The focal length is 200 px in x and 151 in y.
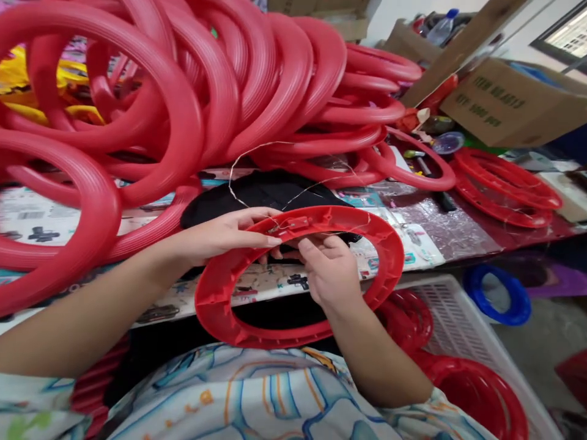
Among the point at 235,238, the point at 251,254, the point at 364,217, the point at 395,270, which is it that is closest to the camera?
the point at 235,238

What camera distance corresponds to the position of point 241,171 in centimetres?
37.5

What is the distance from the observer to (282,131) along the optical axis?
0.274 m

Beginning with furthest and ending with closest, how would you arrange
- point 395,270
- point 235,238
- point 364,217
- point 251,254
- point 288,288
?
point 395,270 → point 288,288 → point 364,217 → point 251,254 → point 235,238

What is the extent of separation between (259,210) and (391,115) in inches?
13.19

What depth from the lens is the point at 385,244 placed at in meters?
0.285

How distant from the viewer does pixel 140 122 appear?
252mm

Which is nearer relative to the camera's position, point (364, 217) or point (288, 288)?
point (364, 217)

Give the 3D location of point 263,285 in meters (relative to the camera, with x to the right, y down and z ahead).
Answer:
(-0.042, 0.122, 0.274)

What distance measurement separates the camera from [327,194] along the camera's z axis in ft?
1.208

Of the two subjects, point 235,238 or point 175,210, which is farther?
point 175,210

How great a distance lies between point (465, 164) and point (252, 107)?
554mm

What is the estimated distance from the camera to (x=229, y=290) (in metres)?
0.223

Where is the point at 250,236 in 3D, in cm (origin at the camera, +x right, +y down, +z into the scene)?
(-4.1, 2.0, 18.7)

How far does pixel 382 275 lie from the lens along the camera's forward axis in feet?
1.030

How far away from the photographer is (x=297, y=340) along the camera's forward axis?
296mm

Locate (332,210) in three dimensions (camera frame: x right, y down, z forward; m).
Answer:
(0.044, -0.015, 0.230)

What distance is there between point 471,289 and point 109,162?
127.1 centimetres

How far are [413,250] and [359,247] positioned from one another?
0.110 meters

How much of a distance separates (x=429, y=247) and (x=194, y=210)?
431 millimetres

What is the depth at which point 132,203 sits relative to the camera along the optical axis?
26.0 cm

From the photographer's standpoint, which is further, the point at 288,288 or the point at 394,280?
the point at 394,280

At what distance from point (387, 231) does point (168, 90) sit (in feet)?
1.174
